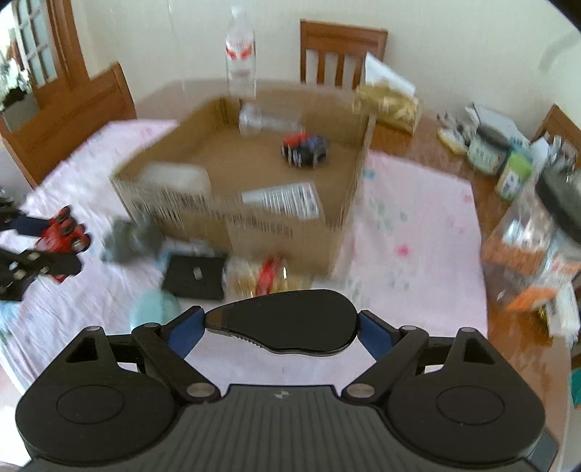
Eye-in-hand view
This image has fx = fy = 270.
What's the depth to the flat black case located at <283, 321> in inches? Leave out the unit. -> 5.1
What depth would a depth sensor at the camera report for the surface at <146, 309> in inches? Leave out the unit. -> 8.6
What distance separates the surface at <264, 189> from the camera in inches? Leave out the unit. -> 12.6
Camera distance of the surface at <282, 39> in inches? Leave out the unit. -> 39.2
Is it the case that the surface at <109, 121> lies farther from the camera than the surface at <53, 270>? True or false? -> True
